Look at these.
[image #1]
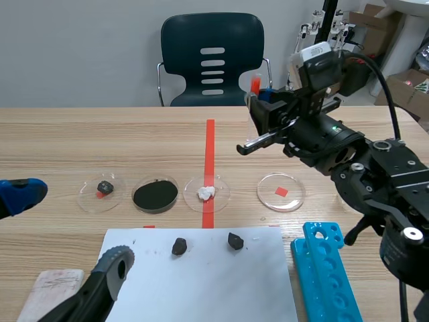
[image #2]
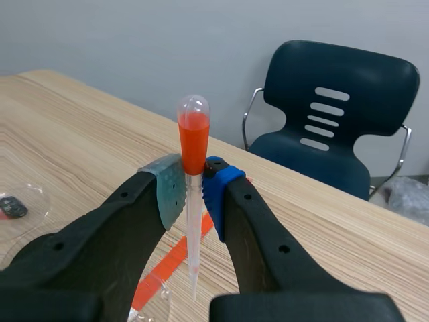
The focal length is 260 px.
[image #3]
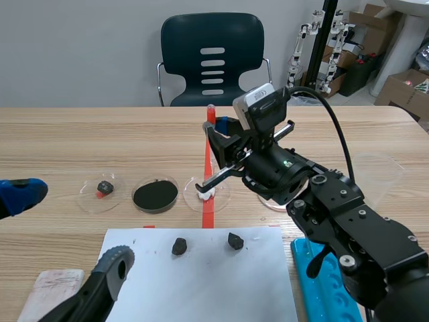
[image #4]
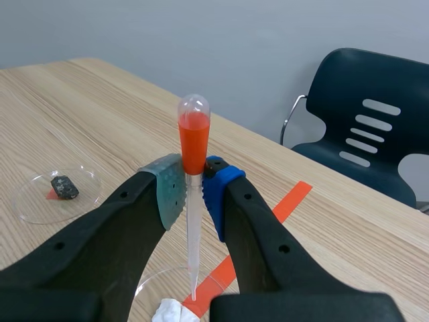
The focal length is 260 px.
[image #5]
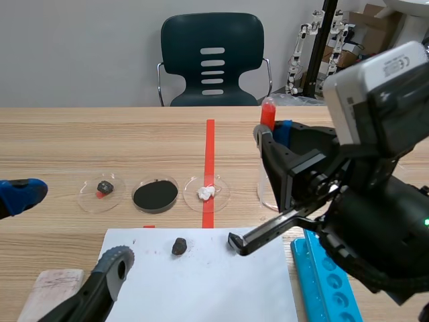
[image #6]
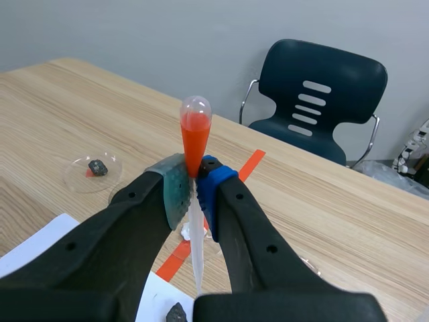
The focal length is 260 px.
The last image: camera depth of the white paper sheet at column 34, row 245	329 millimetres
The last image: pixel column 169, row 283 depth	314 millimetres
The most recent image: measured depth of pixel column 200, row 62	1083 millimetres
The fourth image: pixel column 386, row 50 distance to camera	809 millimetres
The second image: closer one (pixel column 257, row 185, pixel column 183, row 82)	Pixel column 257, row 185
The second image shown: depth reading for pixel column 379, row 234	331 millimetres
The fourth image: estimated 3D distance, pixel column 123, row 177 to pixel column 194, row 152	277 millimetres
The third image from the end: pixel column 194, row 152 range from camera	90 millimetres
